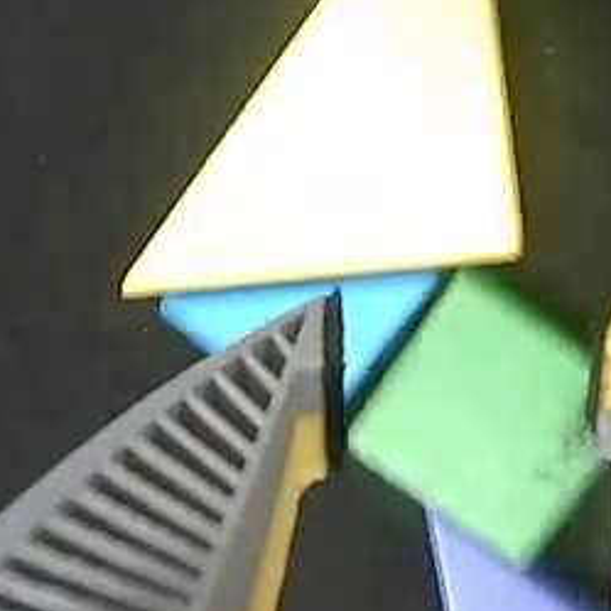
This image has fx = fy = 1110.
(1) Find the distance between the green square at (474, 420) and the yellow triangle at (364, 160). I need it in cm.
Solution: It comes to 4.5 cm.
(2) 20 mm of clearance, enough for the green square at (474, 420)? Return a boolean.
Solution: false
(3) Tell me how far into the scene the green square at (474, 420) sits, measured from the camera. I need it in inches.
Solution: It's 7.0 in away.
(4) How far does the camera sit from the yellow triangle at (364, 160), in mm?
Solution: Estimated at 174 mm.
